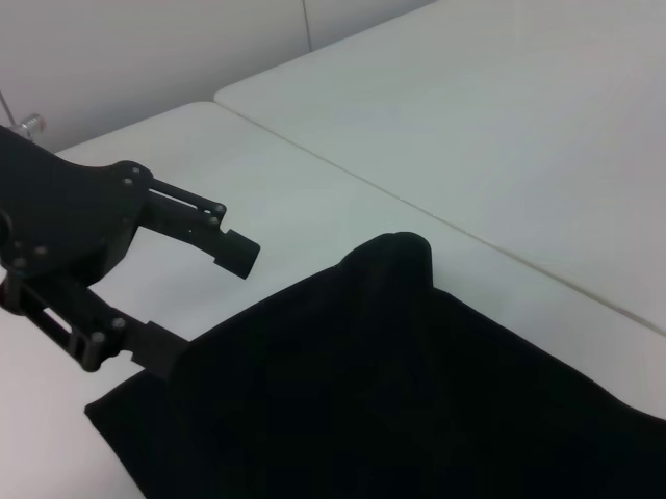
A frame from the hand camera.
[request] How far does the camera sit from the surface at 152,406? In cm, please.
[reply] 34.8
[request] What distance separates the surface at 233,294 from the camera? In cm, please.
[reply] 44.8
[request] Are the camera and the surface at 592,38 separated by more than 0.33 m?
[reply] Yep
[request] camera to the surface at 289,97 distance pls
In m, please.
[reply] 0.728
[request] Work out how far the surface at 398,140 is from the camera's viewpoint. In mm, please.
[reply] 606
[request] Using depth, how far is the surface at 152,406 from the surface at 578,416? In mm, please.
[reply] 226
